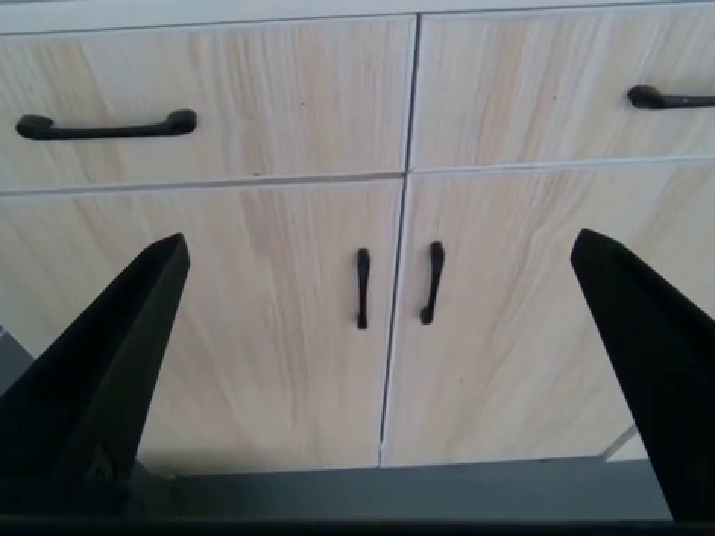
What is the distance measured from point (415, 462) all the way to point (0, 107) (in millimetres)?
1088

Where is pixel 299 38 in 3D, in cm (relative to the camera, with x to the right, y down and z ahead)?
(-3.9, -15.3, 33.3)

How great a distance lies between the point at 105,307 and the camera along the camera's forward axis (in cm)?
9.1

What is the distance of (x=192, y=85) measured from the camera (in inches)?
13.87

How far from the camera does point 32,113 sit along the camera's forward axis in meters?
0.36

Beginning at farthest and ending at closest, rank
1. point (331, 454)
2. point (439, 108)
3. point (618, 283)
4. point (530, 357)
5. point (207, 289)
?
point (331, 454) → point (530, 357) → point (207, 289) → point (439, 108) → point (618, 283)

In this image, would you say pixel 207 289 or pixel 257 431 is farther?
pixel 257 431

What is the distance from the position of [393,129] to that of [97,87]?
0.22 m

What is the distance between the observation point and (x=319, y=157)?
1.371 feet

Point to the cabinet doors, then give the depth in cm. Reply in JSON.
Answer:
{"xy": [380, 299], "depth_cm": 61.2}

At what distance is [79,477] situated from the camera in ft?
0.22

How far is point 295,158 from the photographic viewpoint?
1.366ft

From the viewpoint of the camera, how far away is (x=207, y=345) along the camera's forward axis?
0.68m

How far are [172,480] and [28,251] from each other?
2.435 ft

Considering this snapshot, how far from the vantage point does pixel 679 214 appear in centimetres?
54.9

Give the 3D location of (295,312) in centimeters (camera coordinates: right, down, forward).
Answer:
(-7.9, 5.6, 62.2)

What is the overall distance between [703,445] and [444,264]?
473 millimetres

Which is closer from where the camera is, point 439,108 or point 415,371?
point 439,108
